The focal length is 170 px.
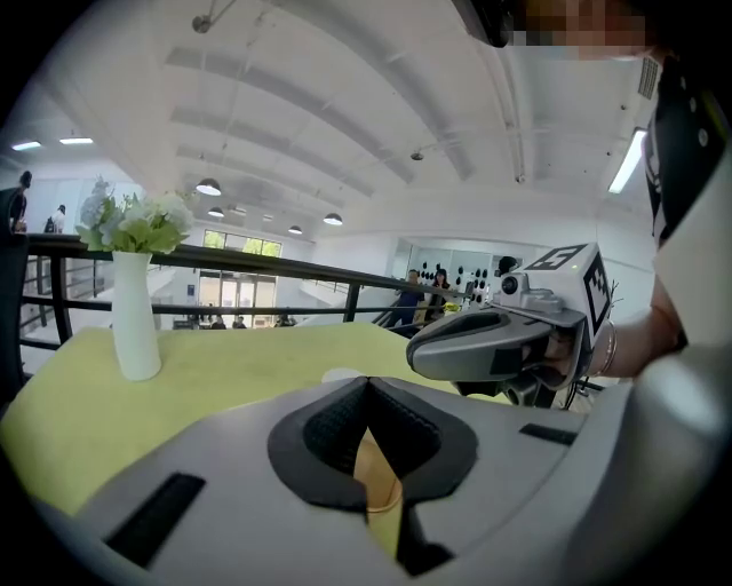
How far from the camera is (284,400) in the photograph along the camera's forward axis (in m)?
0.067

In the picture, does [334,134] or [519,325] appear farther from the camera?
[334,134]

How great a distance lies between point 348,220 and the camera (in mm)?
5572

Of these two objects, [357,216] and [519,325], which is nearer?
[519,325]

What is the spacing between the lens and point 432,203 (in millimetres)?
3815

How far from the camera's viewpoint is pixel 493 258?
4.344 metres

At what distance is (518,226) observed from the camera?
8.464ft

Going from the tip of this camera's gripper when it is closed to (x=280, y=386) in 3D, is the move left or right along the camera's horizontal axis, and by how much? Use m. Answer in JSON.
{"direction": "left", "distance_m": 0.189}

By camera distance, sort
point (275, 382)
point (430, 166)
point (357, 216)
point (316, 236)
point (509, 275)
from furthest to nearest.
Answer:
1. point (316, 236)
2. point (357, 216)
3. point (430, 166)
4. point (275, 382)
5. point (509, 275)

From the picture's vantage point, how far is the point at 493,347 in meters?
0.092

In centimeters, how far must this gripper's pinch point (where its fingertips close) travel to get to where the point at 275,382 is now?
32.6

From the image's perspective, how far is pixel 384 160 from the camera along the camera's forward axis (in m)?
3.326

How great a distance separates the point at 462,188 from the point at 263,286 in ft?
21.572

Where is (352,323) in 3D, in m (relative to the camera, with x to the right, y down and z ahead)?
(-0.075, 0.157, 0.890)

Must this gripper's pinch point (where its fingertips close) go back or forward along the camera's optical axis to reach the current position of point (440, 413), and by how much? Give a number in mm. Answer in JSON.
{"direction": "back", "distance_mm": 52}

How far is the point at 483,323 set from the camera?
0.140 meters

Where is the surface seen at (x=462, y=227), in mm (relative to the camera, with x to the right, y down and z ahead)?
(2086, -1447, 3362)

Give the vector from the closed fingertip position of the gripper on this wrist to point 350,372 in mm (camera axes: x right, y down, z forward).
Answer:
(-44, 119, 245)

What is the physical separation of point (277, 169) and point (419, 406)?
18.568ft

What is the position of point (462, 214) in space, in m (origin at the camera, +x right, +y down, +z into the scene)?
(2.114, -1.746, 3.351)

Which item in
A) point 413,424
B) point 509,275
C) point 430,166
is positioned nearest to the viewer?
point 413,424

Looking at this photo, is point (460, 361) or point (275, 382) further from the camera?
point (275, 382)

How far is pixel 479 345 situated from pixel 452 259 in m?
5.748

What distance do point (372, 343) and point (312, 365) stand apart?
289mm

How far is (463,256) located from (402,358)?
535.7 centimetres

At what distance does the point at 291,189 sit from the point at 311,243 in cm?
223.0

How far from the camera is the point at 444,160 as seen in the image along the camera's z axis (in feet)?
9.382
